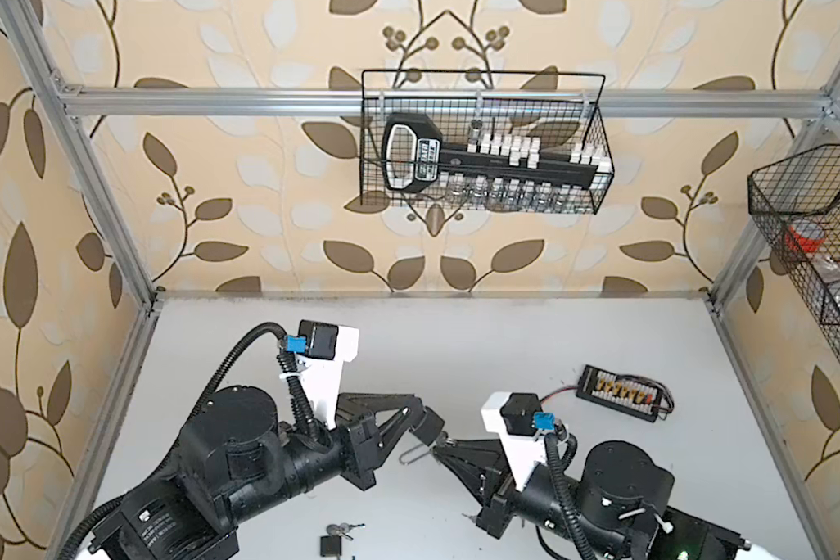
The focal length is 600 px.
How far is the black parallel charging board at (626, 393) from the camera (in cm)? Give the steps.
True size ≈ 16.8 cm
Edges: (579, 377), (674, 409)
Size in pixels = sqrt((674 - 579)^2 + (409 - 377)^2) = 100 px
Distance = focal length * true size / size in pixels = 600 * 16.8 / 100 = 100.8 cm
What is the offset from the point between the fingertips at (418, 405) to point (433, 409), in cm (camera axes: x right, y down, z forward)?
1.5, 0.5, 1.0
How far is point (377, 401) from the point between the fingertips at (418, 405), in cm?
5.3
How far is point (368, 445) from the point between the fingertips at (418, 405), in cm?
10.0
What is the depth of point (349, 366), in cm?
53.3
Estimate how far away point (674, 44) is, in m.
0.886
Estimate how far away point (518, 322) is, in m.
1.226
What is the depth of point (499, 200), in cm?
90.9
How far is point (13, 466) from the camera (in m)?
0.860
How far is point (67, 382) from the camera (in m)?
1.014
